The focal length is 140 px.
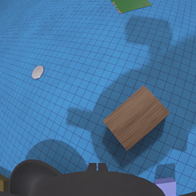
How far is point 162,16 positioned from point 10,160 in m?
0.302

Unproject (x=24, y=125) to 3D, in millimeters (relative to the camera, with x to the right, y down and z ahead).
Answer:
(-102, 35, 178)

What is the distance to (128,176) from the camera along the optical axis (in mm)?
46

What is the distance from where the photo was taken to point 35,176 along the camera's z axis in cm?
14.1

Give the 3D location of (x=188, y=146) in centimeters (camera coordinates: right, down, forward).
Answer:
(8.7, 4.4, 11.3)

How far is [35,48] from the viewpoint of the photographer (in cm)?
22.3

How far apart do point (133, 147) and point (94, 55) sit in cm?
12.0

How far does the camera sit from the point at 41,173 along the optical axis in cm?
14.1

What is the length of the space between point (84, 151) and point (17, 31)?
0.302 metres

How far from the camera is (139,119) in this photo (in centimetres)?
11.7

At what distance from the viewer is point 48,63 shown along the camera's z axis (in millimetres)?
198

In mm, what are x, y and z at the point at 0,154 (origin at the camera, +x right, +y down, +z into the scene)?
(-156, 85, 178)

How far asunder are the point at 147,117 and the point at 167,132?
0.031 metres

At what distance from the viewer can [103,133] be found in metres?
0.143

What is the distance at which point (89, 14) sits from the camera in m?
0.210

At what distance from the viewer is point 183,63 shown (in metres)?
0.141
